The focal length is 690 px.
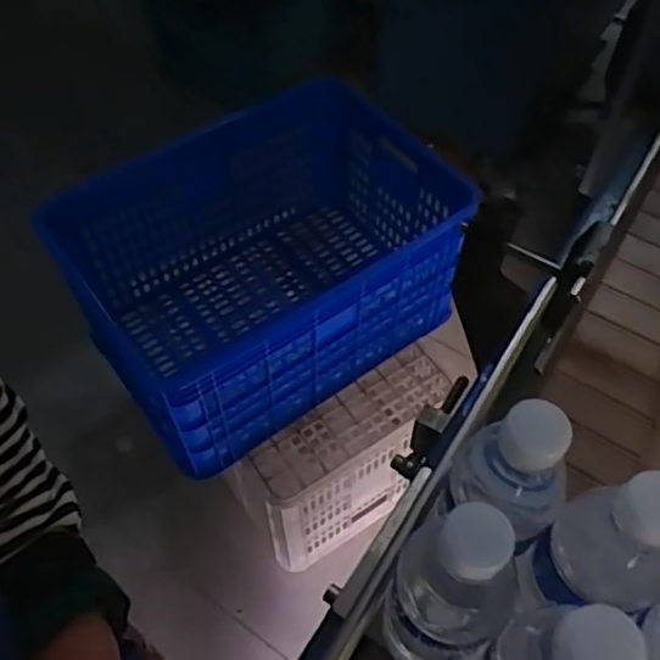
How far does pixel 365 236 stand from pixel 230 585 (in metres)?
0.748

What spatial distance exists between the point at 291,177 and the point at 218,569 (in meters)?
0.792

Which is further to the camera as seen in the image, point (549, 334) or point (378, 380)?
point (378, 380)

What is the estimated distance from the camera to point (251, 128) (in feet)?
4.110

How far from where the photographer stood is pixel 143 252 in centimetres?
125.1

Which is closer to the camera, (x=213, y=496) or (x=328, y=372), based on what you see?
(x=328, y=372)

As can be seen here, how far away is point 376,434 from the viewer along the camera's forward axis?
118.2cm

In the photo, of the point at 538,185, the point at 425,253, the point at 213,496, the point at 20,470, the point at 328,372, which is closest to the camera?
the point at 20,470

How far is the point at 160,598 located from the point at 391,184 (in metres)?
0.892

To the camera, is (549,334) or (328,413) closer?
(549,334)

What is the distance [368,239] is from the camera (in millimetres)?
1418

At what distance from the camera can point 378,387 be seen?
1225 mm

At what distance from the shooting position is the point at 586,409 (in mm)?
576

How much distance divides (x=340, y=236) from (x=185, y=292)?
341mm

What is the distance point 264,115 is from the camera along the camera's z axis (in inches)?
48.49

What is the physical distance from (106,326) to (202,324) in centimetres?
19.4

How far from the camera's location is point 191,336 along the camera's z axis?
4.303 feet

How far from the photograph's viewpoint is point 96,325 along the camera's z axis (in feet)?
3.945

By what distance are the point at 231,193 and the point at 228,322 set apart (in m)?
0.245

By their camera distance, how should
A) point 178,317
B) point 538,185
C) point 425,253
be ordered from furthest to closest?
point 538,185, point 178,317, point 425,253

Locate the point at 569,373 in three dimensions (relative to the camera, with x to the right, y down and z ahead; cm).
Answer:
(20.5, 3.7, 58.8)

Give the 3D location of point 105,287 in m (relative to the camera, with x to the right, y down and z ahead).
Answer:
(-0.415, -0.078, 1.271)

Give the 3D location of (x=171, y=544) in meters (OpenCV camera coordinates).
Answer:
(-0.316, 0.427, 1.366)
